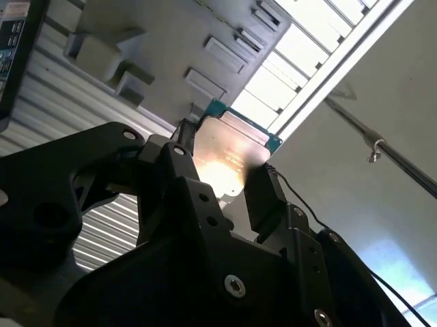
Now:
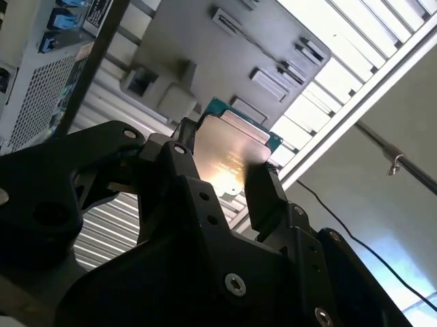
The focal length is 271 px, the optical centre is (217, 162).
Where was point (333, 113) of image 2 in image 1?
[300, 88]
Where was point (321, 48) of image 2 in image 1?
[280, 12]
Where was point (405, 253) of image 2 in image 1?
[402, 254]
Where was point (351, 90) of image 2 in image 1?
[318, 63]
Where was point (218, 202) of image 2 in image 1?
on the gripper
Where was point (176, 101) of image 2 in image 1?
[94, 53]
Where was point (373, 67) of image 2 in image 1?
[340, 36]
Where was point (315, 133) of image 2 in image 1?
[282, 110]
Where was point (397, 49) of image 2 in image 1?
[364, 15]
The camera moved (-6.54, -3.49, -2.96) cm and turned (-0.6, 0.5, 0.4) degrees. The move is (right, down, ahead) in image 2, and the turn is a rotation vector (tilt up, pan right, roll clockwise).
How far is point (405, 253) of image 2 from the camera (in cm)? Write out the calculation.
Match in image 1: (402, 254)
Lens distortion: small
Without the rotation = (402, 254) rotated by (0.6, -0.5, -0.4) degrees = (399, 249)
Disparity in x = 399 − 405 = -6 px, too small to triangulate
Depth ≈ 184.4 cm
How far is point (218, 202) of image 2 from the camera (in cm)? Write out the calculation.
Match in image 1: it moves with the camera, so can't triangulate
Depth ≈ 8.7 cm
